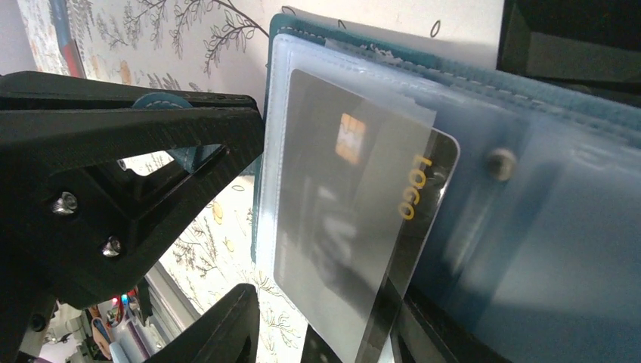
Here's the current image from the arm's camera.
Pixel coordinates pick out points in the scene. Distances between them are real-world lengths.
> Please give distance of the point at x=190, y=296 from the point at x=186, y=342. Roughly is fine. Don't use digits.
Two hundred fifteen millimetres.
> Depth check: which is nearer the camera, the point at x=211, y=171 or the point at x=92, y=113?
The point at x=92, y=113.
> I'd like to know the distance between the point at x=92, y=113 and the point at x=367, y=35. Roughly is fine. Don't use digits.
Seventy-eight millimetres.
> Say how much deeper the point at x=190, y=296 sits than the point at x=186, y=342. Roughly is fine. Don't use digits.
One hundred ninety-two millimetres.
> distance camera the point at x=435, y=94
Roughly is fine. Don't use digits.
Seventy millimetres.
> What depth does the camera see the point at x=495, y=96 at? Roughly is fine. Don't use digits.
Sixty-four millimetres.
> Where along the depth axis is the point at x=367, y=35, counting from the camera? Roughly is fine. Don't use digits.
Eighty-three millimetres.
